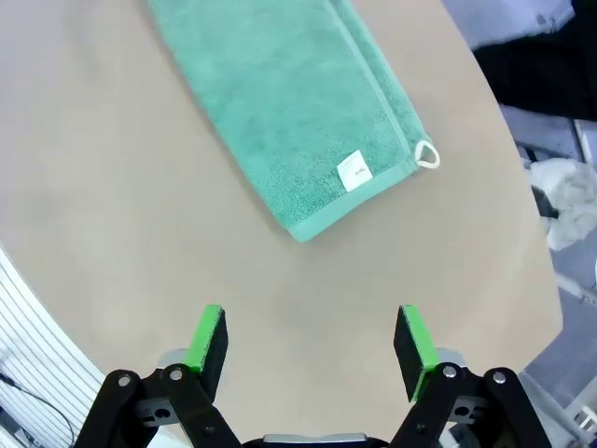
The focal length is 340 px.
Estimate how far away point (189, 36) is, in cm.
28.0
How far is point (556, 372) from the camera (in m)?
1.774
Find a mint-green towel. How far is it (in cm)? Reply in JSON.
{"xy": [293, 81], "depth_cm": 30.6}
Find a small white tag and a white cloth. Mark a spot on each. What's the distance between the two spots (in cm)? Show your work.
Small white tag: at (353, 170), depth ≈ 33.6 cm
White cloth: at (569, 181), depth ≈ 85.4 cm
Difference in the image plane ≈ 84.4 cm
Depth difference = 85.4 - 33.6 = 51.8 cm
Total distance = √(difference in the image plane² + depth difference²) = √(84.4² + 51.8²) = 99.0 cm
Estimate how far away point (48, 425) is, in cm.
52.7
